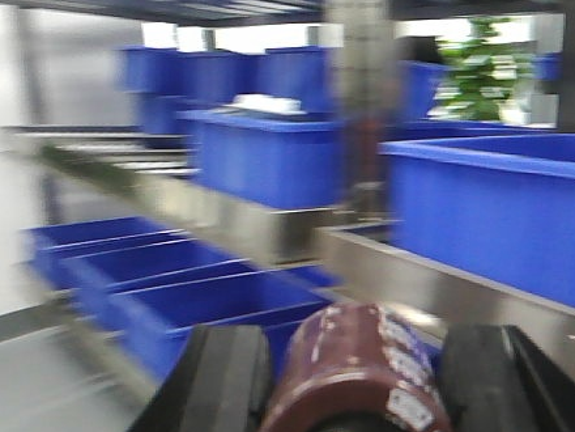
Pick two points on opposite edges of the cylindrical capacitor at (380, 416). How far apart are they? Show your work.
Actual size ≈ 2.8 cm
Edges: (263, 416), (448, 416)
Apparent size = 448 - 263 = 185 px
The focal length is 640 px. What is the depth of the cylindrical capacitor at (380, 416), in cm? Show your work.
Depth = focal length × actual size / apparent size = 640 × 2.8 / 185 = 9.7 cm
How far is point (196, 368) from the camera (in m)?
0.10
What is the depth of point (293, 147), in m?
1.05
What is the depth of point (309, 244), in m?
1.10
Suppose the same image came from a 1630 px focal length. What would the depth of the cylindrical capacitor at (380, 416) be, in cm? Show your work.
Depth = focal length × actual size / apparent size = 1630 × 2.8 / 185 = 24.7 cm
